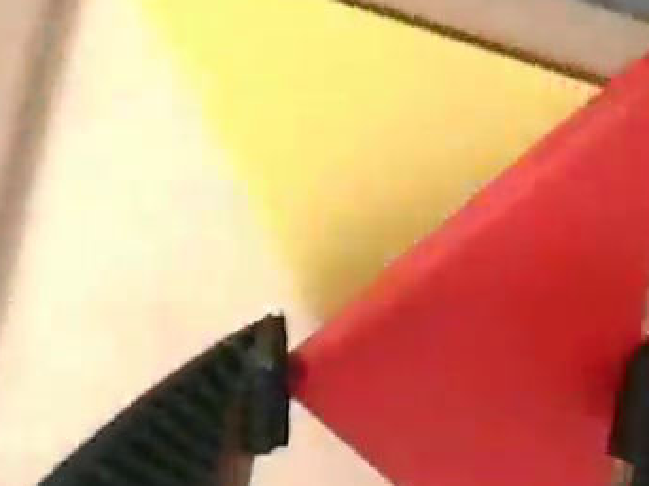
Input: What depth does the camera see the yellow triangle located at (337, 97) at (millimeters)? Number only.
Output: 129
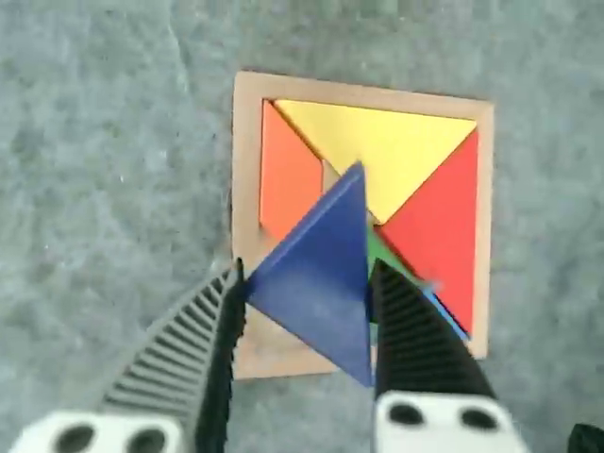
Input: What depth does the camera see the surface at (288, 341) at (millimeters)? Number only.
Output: 177
